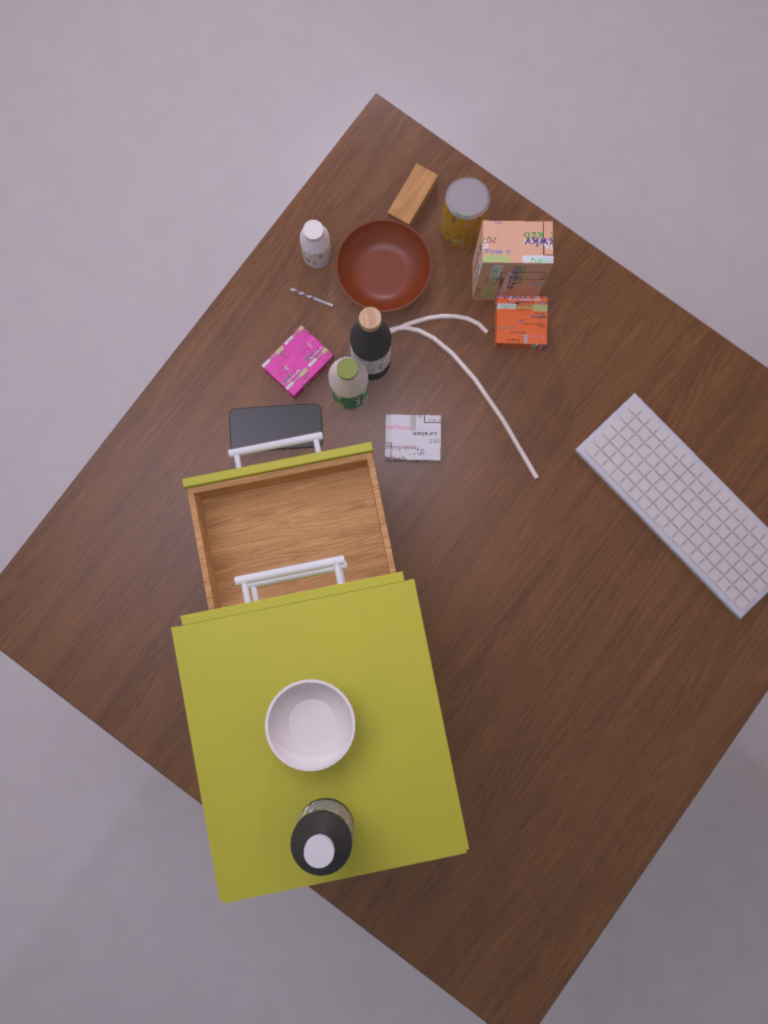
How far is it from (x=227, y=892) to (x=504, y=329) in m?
0.91

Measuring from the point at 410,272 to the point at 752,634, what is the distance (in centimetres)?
77.1

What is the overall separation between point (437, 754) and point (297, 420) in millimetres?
634

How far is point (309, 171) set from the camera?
2384 millimetres

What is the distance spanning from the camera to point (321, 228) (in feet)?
5.16

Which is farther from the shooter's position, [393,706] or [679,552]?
[679,552]

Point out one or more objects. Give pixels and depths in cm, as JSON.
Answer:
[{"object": "box", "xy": [511, 258], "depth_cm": 150.0}]

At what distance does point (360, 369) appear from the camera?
1523mm

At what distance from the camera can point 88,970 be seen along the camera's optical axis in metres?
2.18

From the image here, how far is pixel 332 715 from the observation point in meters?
1.20

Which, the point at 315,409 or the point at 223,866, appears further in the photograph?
the point at 315,409

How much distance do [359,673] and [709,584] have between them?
0.66m

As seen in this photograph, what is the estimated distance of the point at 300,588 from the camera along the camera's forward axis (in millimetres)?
1506

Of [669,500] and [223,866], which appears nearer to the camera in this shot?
[223,866]

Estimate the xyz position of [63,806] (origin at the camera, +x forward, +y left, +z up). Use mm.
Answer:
(2218, 675, -620)

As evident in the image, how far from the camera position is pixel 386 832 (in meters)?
1.19

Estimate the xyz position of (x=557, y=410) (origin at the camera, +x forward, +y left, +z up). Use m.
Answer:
(1.647, -0.271, 0.159)

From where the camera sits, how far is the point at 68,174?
238.0 cm
